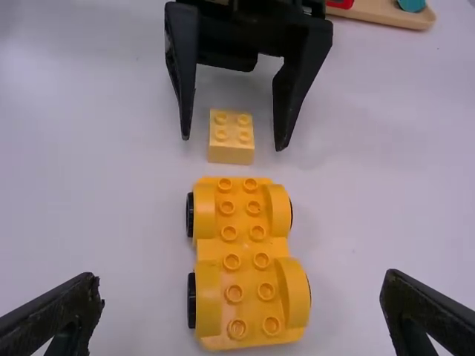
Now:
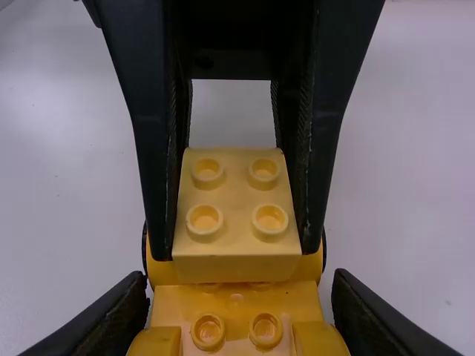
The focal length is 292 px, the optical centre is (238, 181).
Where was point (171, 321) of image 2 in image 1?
[210, 258]
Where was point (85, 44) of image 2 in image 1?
[103, 35]
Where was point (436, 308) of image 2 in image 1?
[347, 260]
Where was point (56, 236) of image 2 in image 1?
[114, 204]
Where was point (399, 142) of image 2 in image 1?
[344, 156]
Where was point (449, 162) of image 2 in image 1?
[371, 173]
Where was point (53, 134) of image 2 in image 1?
[93, 122]
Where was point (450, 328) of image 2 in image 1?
[352, 270]
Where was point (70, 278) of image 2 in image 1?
[131, 232]
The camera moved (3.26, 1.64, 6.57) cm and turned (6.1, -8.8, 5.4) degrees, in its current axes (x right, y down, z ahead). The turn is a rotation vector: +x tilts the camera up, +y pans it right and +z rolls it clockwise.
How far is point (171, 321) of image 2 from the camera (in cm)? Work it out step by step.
In image 1: (210, 258)
Lens distortion: small
Without the rotation = (210, 258) rotated by (-6.1, 8.8, -5.4) degrees = (264, 293)
Parallax in x = 264 - 171 = 93 px
Pixels from centre = 264 - 238 = 26 px
Depth = (focal length * move right - pixels from centre * move ahead) / parallax = (292 * 3.26 - 26 * 6.57) / 93 = (951.92 - 170.82) / 93 = 781.1 / 93 = 8.4 cm
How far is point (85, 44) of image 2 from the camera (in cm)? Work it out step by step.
In image 1: (103, 35)
Lens distortion: small
Without the rotation = (103, 35) rotated by (-6.1, 8.8, -5.4) degrees = (148, 89)
Parallax in x = 148 - 85 = 63 px
Pixels from centre = 148 - 238 = -90 px
Depth = (focal length * move right - pixels from centre * move ahead) / parallax = (292 * 3.26 - (-90) * 6.57) / 63 = (951.92 - (-591.3)) / 63 = 1543.22 / 63 = 24.5 cm
